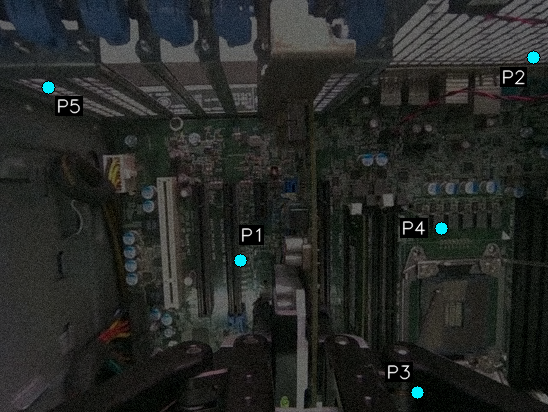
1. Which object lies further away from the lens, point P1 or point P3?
point P1
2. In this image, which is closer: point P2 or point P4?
point P2
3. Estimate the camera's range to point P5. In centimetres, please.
13.8
